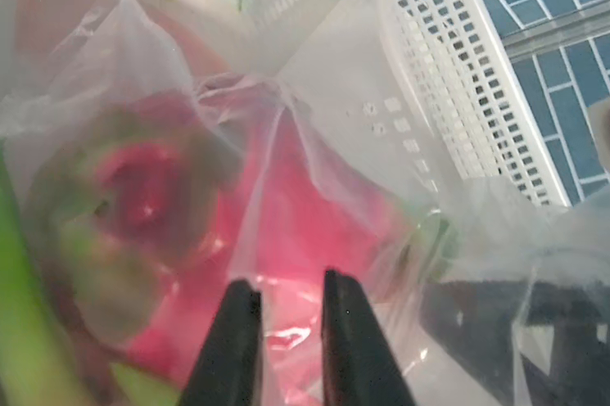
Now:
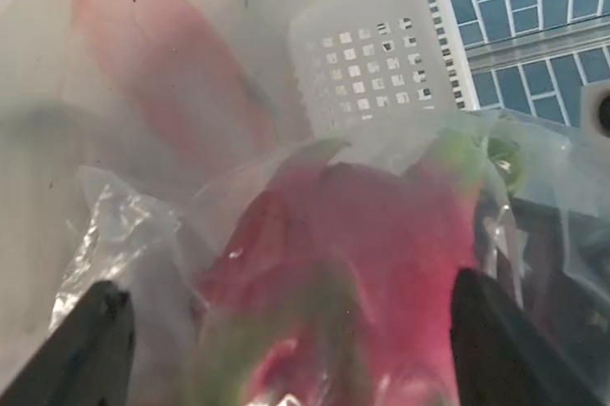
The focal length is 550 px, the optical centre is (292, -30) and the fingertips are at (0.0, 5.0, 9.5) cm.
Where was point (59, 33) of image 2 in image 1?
[1, 59]
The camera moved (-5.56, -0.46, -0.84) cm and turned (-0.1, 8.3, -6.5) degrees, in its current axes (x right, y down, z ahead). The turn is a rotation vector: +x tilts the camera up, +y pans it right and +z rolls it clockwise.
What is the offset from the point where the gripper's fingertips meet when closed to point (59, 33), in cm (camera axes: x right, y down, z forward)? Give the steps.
Match in image 1: (1, 59)
Lens distortion: small
Without the rotation = (1, 59) rotated by (0.1, -8.3, 6.5) degrees = (-119, 25)
Shift in x = -119 - 59 = -178 px
Pixels from centre = -119 - 292 = -411 px
Depth = (focal length × move right - pixels from centre × move ahead) / shift = (550 × (-5.56) - (-411) × (-0.84)) / (-178) = (-3058 - 345.24) / (-178) = -3403.24 / (-178) = 19.1 cm
Right of the camera ≈ -8.1 cm
Down from the camera ≈ 2.0 cm
Offset = (right, down, depth) - fingertips = (-8.1, 2.0, 19.1) - (0.0, 5.0, 9.5) = (-8.1, -3.0, 9.6) cm
Is that point where the fingertips would close? no
